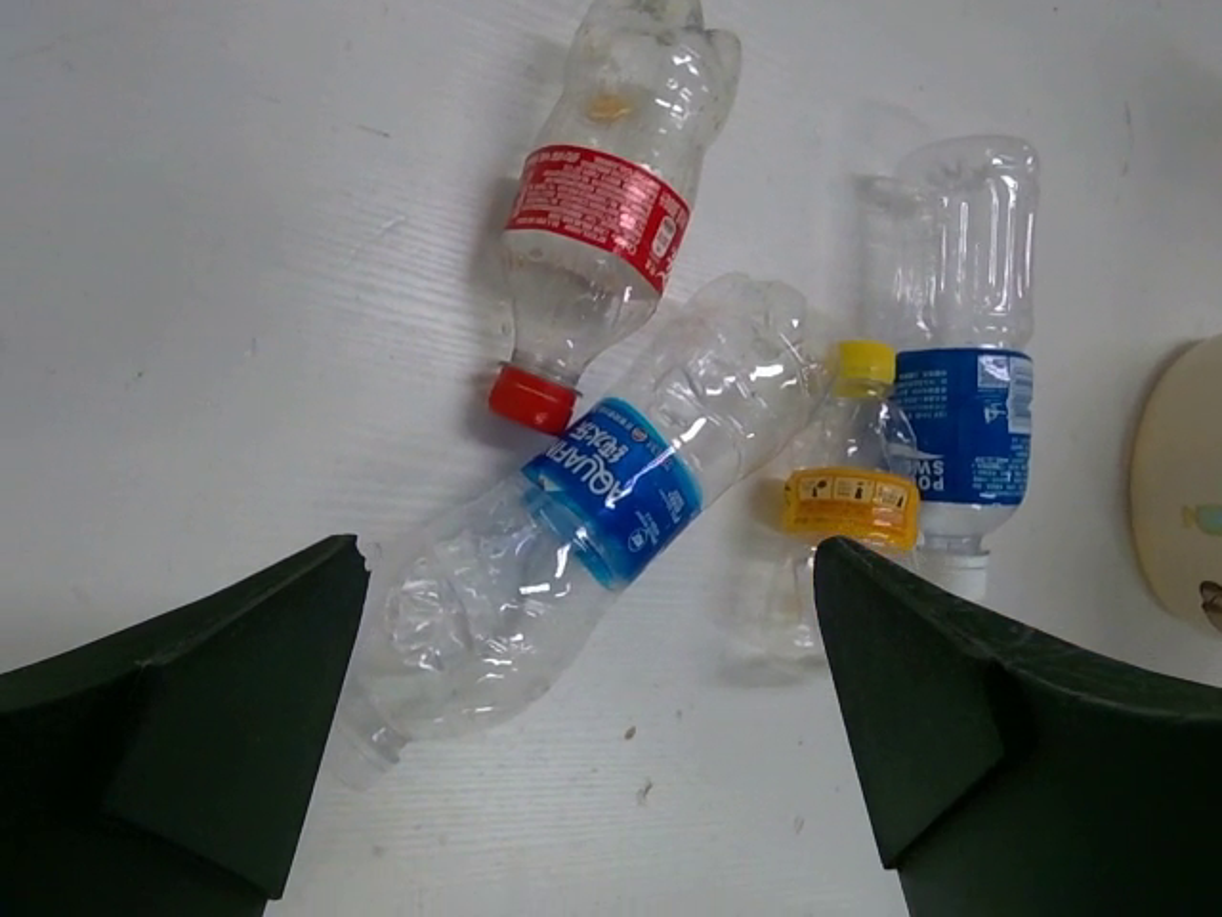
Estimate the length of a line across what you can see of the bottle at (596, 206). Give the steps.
True size ~ 5.9 cm
Endpoints: (521, 179), (680, 238)
Apparent size = sqrt((680 - 521)**2 + (238 - 179)**2) = 170 px
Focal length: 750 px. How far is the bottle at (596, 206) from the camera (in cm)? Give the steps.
Distance from the camera = focal length * true size / apparent size = 750 * 5.9 / 170 = 26.0 cm
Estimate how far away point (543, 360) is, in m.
0.27
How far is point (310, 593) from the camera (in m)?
0.12
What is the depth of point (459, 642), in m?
0.28
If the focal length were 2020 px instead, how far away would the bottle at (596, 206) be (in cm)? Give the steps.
Distance from the camera = focal length * true size / apparent size = 2020 * 5.9 / 170 = 70.1 cm
